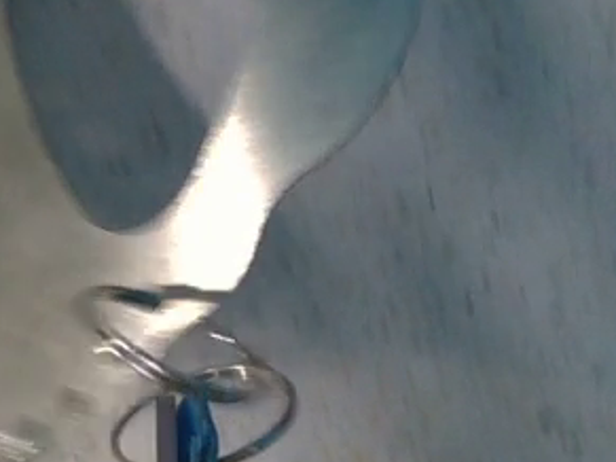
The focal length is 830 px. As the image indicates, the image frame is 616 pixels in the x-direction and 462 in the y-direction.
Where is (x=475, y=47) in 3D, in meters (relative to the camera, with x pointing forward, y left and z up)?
(0.207, -0.039, 0.043)

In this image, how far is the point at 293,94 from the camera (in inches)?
7.34

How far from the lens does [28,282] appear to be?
6.58 inches

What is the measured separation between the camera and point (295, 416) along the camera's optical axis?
187mm

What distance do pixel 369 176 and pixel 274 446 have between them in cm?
6.5

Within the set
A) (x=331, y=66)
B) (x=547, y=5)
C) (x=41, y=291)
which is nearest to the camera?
(x=41, y=291)

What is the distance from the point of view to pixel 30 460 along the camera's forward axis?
0.548 feet

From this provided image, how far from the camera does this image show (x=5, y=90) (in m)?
0.17

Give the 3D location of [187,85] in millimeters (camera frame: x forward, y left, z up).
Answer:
(183, 27, 32)

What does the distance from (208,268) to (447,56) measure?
0.255 feet

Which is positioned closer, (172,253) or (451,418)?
(172,253)

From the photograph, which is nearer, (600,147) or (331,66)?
(331,66)

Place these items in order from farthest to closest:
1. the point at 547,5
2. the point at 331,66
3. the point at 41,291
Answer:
the point at 547,5 → the point at 331,66 → the point at 41,291

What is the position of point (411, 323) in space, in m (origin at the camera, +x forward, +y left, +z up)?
(0.198, -0.023, -0.021)

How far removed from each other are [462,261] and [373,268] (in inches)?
0.88

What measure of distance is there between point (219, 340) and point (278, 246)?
0.082 feet

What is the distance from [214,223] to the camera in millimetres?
178

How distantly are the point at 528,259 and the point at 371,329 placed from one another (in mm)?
43

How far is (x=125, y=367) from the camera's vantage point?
17.3cm

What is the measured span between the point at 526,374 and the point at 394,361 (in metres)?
0.03

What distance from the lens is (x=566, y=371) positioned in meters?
0.21

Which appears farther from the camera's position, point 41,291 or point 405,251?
point 405,251

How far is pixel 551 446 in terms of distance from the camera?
0.681 feet
